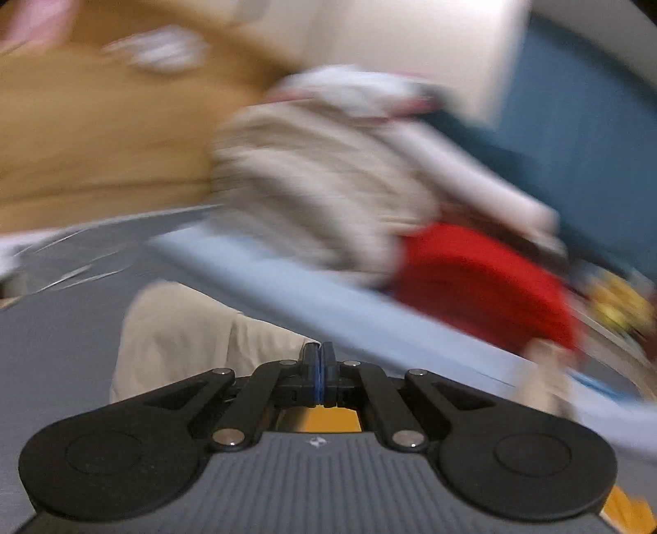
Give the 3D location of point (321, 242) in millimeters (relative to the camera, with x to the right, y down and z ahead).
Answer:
(1, -81, 757)

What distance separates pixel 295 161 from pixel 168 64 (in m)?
0.44

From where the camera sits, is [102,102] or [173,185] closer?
[102,102]

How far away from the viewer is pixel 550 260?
671 mm

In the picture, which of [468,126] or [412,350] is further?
[468,126]

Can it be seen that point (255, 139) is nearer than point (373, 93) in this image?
No

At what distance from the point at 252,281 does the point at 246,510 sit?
23.27 inches

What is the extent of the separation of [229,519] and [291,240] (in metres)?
0.76

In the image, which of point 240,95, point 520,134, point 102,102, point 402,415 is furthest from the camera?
point 520,134

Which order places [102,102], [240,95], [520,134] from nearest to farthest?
[102,102] < [240,95] < [520,134]

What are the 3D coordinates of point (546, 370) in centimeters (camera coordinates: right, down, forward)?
(48.6, 20.6, 49.9)

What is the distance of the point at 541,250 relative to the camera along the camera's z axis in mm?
670

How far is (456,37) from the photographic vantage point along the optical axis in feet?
2.99

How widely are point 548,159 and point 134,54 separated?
6.869 feet

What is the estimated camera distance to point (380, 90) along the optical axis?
712 mm

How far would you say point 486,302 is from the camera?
63.4 centimetres

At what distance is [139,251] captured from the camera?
1.945ft

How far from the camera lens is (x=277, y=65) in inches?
35.90

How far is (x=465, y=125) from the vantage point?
761 millimetres

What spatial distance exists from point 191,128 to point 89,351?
65.1cm

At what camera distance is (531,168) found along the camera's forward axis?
73.2 cm

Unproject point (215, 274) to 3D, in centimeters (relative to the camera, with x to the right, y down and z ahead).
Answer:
(-22.1, -0.1, 61.6)

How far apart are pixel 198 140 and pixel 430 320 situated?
2.576 ft
